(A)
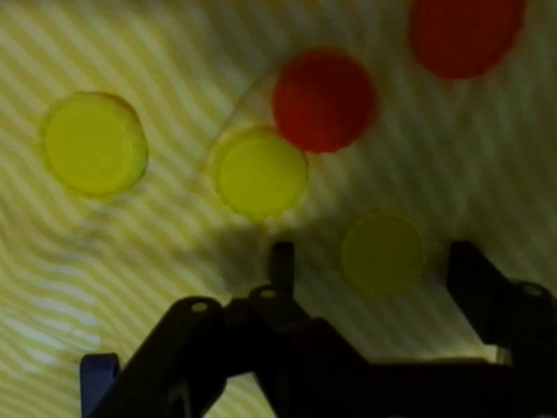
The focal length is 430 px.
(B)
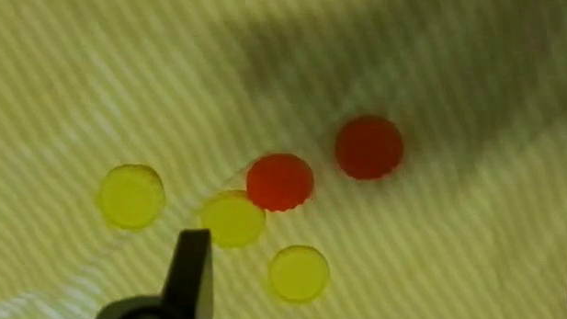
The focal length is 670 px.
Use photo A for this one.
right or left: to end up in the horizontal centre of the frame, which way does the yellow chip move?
right

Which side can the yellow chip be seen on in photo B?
left

